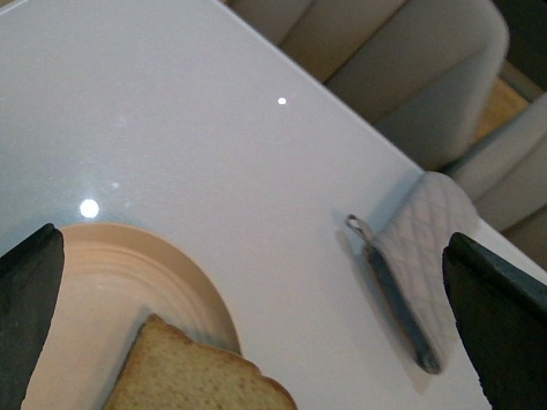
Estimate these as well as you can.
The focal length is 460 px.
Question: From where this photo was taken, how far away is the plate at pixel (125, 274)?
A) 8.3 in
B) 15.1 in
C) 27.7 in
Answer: B)

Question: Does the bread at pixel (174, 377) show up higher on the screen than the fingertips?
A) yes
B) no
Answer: B)

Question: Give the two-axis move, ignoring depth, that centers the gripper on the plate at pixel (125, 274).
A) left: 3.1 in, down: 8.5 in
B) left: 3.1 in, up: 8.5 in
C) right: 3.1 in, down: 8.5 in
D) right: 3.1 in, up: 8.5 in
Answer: A)

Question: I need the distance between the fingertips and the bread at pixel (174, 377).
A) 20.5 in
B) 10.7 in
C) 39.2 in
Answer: B)

